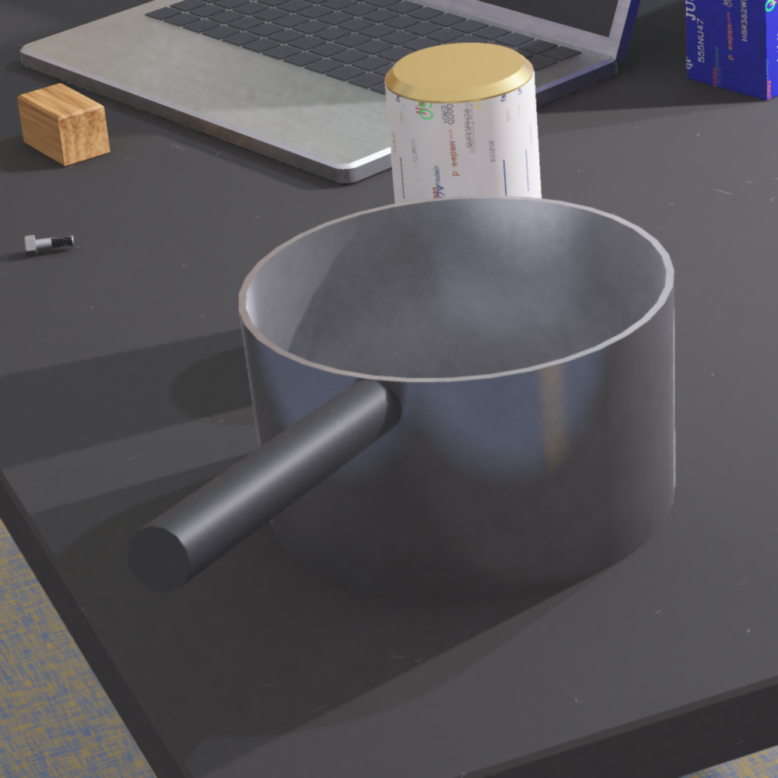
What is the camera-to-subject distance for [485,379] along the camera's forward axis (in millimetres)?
950

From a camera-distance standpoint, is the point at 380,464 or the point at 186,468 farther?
the point at 186,468

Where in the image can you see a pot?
[453,446]

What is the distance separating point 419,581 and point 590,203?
0.377 m

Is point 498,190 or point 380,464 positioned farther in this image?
point 498,190

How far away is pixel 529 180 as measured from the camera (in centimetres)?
116.8

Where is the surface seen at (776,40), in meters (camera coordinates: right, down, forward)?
(0.208, -0.188, 1.415)

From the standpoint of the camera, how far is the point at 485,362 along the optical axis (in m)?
1.130

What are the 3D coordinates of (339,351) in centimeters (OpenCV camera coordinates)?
(-2.1, -1.6, 110.8)

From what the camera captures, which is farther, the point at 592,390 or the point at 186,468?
the point at 186,468

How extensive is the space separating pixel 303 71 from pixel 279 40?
0.180ft

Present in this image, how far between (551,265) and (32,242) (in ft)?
1.071

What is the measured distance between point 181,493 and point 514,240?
17.4 cm

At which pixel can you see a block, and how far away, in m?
(64, 124), 1.410 m

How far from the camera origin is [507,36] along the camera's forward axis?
4.956 ft

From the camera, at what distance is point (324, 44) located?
1.524 meters

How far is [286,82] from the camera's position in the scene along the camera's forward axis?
1.475m

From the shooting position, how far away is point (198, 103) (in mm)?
1457

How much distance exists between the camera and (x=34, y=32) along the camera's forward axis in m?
1.625
